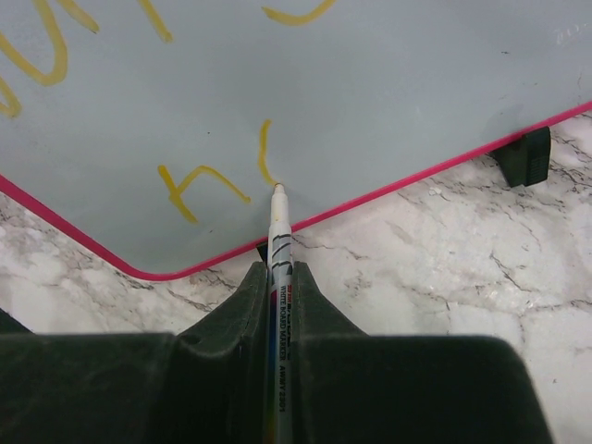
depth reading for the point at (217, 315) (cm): 9
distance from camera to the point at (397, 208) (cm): 22
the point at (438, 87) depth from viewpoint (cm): 16
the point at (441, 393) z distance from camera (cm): 3
